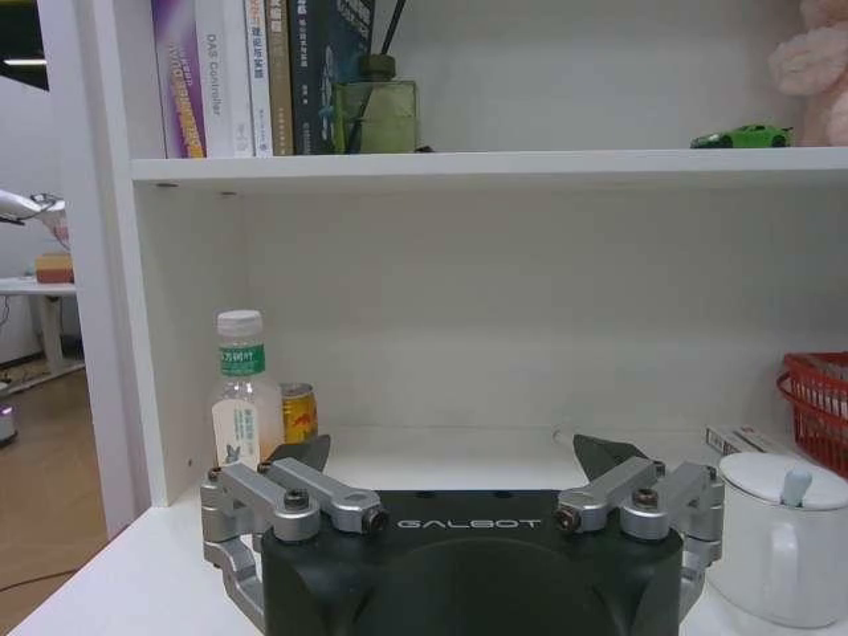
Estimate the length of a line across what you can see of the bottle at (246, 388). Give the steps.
Physical size ≈ 5.7 cm
Opposite edges: (215, 391), (277, 387)
Apparent size = √((277 - 215)² + (391 - 387)²) = 62 px
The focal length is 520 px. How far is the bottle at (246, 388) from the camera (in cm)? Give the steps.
Depth = focal length × physical size / apparent size = 520 × 5.7 / 62 = 47.8 cm
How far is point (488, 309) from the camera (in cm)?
71.1
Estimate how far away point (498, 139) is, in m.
0.67
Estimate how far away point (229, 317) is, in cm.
48.5
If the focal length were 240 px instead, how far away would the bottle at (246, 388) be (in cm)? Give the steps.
Depth = focal length × physical size / apparent size = 240 × 5.7 / 62 = 22.1 cm
